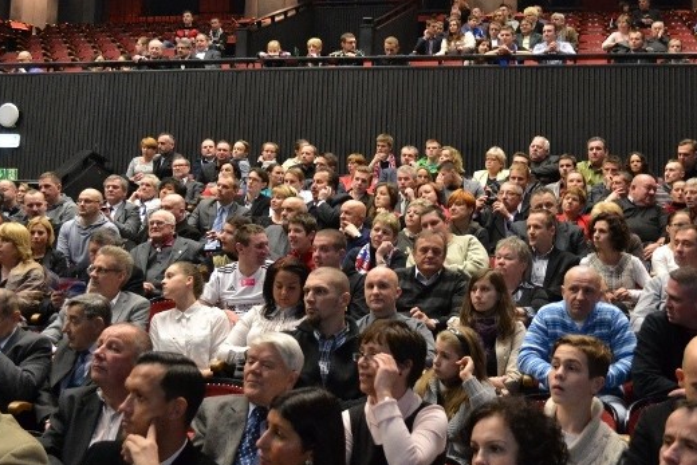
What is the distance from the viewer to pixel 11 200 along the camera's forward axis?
8.96 metres

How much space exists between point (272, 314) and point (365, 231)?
223cm

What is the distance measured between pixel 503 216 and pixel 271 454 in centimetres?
472

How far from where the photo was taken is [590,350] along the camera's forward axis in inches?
131

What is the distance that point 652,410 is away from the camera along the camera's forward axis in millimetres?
3079

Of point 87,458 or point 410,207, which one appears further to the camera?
point 410,207

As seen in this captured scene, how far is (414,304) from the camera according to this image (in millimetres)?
5423

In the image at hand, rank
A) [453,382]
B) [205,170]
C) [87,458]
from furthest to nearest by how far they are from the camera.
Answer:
[205,170] → [453,382] → [87,458]

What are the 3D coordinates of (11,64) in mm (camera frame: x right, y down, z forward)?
(-3724, -1853, 11878)

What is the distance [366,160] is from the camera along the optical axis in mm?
10351

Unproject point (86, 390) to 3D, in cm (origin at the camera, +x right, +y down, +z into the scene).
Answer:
(-92, 56, 379)

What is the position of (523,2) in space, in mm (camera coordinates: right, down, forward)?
(2723, -3589, 16477)

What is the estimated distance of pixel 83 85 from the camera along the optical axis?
1173cm

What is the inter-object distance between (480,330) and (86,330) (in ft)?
5.47

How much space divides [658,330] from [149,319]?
101 inches

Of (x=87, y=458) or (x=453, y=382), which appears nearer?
(x=87, y=458)

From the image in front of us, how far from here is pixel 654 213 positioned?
7193mm

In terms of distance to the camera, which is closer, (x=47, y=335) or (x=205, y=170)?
(x=47, y=335)

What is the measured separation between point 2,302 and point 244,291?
1.46m

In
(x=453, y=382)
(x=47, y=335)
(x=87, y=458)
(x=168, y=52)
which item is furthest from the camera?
(x=168, y=52)

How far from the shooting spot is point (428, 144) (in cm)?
947

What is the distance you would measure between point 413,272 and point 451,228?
122 cm

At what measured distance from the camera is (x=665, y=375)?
156 inches
